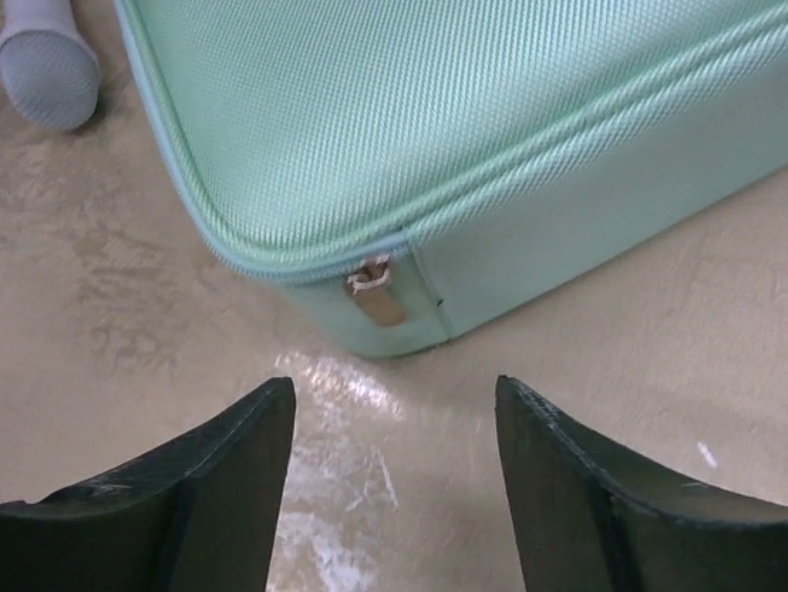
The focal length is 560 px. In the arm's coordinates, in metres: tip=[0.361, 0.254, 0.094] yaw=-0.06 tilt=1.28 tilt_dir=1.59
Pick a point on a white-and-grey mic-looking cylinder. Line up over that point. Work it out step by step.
White-and-grey mic-looking cylinder: at (46, 64)
Spot straight below the gripper: (440, 441)
Offset right in the image ≈ -0.188 m
Offset up in the image ≈ 0.187 m
Image right, in the arm's axes = (cos(yaw), sin(yaw)) = (cos(-0.06), sin(-0.06)) = (0.998, -0.060)
Image up, in the arm's axes = (-sin(yaw), cos(yaw)) = (0.060, 0.998)
Move = offset right * image right + offset up * image up = -0.188 * (0.998, -0.060) + 0.187 * (0.060, 0.998) = (-0.176, 0.198) m
Goal = tip + move = (0.361, 0.254) + (-0.176, 0.198) = (0.185, 0.452) m
Length of the move = sqrt((-0.176)^2 + 0.198^2) = 0.265 m
Lined up before the move (within 0.02 m)? 0.265 >= 0.02, so no
